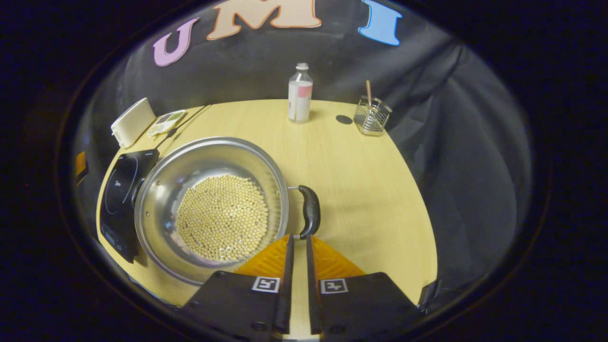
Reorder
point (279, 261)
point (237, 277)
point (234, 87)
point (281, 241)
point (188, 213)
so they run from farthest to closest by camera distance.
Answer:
point (234, 87), point (188, 213), point (281, 241), point (279, 261), point (237, 277)

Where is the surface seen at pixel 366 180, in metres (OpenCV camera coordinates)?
(0.140, 0.014, 0.325)

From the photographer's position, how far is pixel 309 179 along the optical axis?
1.020ft

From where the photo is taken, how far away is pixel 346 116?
49.1 cm

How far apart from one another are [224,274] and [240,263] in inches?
6.48

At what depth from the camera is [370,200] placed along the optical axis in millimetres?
293

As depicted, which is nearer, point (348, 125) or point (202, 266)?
point (202, 266)

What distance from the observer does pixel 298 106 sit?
0.377 metres

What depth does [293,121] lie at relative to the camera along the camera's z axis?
1.389 ft

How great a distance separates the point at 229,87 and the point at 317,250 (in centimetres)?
62.6

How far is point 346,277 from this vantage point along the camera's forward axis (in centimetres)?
6.5

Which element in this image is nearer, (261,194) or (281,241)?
(281,241)

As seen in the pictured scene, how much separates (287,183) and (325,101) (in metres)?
0.441

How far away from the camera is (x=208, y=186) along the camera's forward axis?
0.871 ft

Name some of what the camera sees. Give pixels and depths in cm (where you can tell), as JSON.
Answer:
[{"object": "bottle", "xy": [300, 94], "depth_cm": 34.6}, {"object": "pot", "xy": [166, 190]}, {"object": "cooktop", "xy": [119, 190]}, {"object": "wire holder", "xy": [372, 116]}]

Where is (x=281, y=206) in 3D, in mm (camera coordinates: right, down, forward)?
(-32, 50, 204)

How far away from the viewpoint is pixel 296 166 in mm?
330

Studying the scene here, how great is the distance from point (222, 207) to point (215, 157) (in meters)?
0.111
